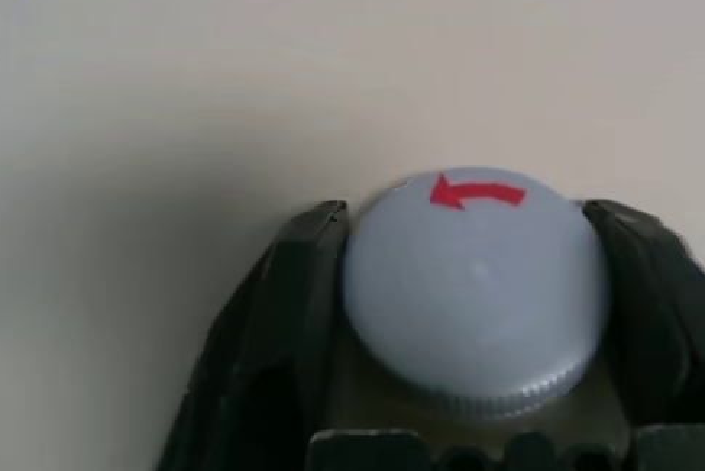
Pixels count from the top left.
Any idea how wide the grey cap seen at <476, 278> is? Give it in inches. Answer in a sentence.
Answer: The grey cap seen at <476, 278> is roughly 1.9 inches across.
